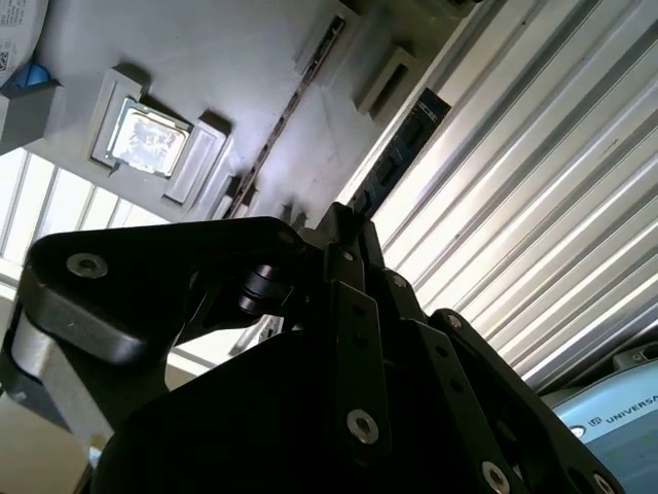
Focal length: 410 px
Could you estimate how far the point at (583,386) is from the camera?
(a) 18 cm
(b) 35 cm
b
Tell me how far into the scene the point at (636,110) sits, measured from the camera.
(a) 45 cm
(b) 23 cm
b
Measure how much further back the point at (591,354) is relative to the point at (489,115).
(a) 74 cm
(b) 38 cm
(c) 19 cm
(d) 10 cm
d
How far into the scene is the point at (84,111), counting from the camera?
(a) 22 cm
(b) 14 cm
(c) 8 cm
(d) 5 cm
a
